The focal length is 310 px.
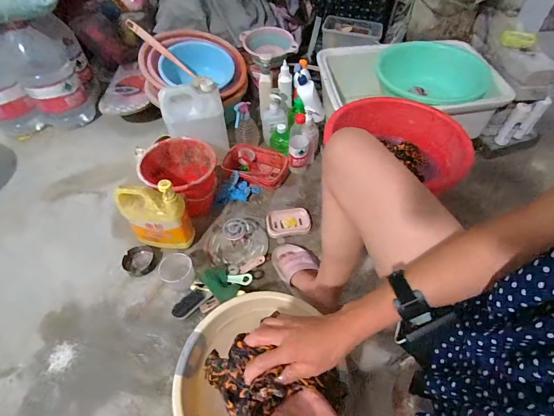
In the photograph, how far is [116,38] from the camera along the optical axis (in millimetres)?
1412

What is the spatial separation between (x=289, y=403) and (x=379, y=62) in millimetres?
1136

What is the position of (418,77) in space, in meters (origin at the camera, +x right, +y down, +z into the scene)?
(0.530, -0.485, 1.122)

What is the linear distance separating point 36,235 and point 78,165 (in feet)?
0.847

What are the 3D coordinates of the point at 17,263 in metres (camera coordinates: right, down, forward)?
(-0.727, 0.157, 0.930)

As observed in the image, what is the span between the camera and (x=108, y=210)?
98.6 cm

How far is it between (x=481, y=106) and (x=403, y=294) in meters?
0.847

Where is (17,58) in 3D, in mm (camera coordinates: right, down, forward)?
(-824, -476, 1056)

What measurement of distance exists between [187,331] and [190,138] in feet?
1.764

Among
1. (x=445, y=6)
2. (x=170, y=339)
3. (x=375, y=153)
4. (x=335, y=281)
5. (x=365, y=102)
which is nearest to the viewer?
(x=375, y=153)

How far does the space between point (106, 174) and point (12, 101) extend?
1.434ft

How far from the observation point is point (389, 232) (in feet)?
1.520

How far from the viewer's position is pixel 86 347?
0.737 m

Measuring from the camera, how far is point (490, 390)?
287mm

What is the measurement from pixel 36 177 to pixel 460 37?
62.38 inches

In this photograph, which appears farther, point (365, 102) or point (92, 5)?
point (92, 5)

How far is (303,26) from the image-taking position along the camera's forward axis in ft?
4.594

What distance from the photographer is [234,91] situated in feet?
3.705

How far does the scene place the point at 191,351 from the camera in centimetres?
61.3

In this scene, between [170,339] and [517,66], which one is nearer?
[170,339]

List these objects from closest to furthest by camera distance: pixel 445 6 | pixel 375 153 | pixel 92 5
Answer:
pixel 375 153
pixel 445 6
pixel 92 5

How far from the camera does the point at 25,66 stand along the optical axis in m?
1.065

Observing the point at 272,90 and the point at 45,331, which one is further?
the point at 272,90
